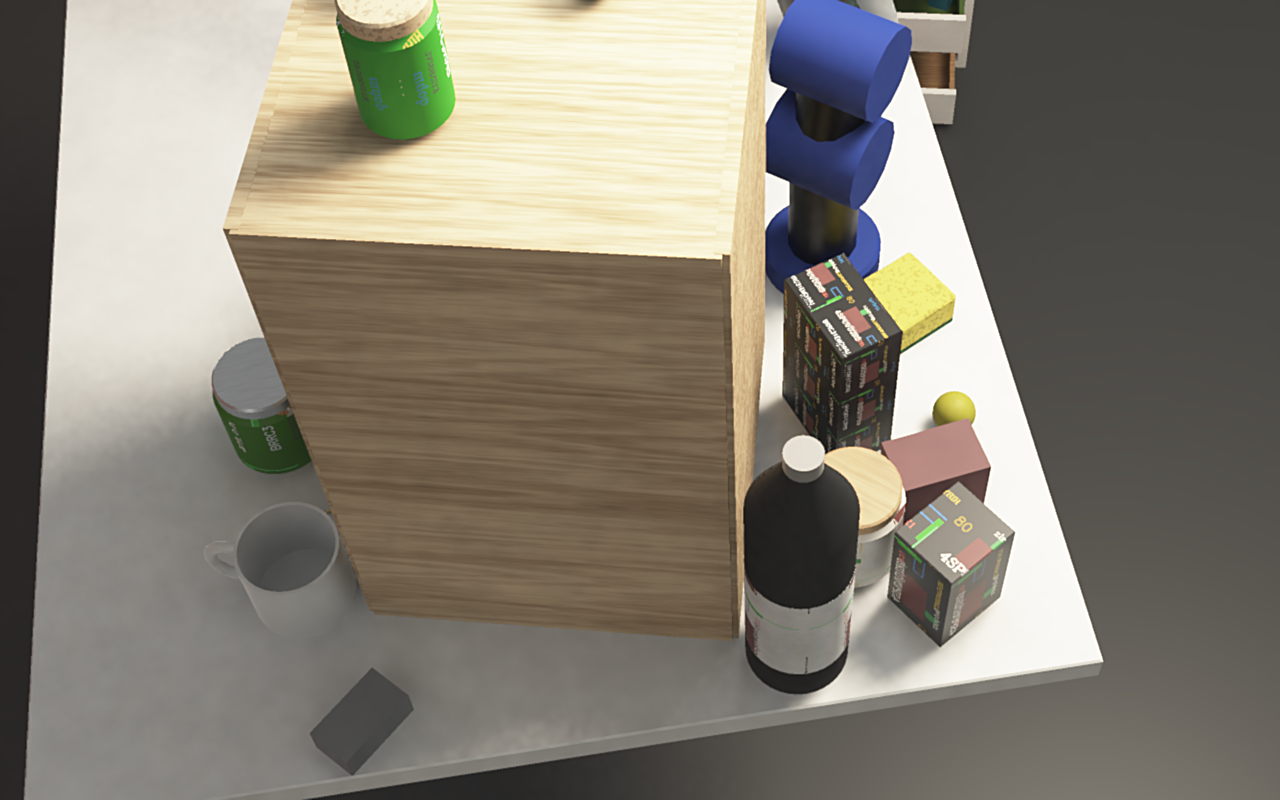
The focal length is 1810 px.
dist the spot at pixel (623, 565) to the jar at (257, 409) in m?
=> 0.37
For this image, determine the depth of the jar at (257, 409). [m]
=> 1.59
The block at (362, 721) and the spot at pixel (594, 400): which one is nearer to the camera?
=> spot at pixel (594, 400)
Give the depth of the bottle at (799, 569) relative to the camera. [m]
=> 1.35
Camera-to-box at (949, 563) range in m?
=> 1.46
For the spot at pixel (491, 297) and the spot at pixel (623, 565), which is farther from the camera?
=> spot at pixel (623, 565)
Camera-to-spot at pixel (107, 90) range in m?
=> 1.97
